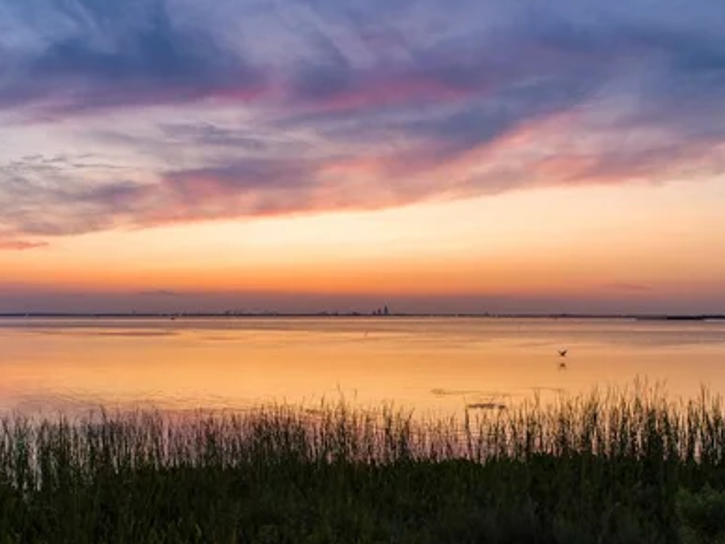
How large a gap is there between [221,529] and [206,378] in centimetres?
4940

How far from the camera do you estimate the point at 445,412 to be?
122ft

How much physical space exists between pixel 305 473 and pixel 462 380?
133ft

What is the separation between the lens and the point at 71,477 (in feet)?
44.0

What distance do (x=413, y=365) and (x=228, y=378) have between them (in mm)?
17876

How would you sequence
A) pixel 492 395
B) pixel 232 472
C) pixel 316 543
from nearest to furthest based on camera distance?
pixel 316 543, pixel 232 472, pixel 492 395

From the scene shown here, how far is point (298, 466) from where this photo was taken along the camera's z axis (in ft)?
48.6

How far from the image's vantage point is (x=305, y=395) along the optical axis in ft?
151

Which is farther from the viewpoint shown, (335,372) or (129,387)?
(335,372)

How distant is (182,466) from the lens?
14.8m

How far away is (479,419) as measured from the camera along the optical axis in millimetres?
30875

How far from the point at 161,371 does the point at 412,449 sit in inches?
1867

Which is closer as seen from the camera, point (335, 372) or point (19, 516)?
point (19, 516)

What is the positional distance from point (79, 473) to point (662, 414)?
1220cm

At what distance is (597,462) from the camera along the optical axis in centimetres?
1472

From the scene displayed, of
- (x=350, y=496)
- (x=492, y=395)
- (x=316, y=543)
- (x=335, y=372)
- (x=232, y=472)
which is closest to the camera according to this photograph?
(x=316, y=543)

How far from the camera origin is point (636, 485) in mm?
12863

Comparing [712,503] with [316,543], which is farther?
[316,543]

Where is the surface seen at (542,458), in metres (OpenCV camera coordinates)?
(3.62, 3.76, 15.95)

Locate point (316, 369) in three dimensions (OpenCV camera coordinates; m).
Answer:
(-3.95, 8.36, 67.38)

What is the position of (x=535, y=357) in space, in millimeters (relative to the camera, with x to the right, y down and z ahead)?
(17427, 8734, 80379)

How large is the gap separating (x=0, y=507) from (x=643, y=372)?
56684mm

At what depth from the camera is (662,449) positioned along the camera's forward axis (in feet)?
52.3
